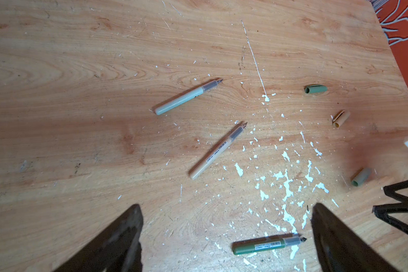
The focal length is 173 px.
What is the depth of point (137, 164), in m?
0.233
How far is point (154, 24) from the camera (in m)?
0.303
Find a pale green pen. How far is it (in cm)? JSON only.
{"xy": [186, 97], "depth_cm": 27.3}
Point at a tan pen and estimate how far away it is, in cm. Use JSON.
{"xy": [217, 151], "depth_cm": 26.6}
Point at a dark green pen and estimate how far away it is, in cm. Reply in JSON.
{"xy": [268, 245], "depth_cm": 25.1}
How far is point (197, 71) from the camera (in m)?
0.305
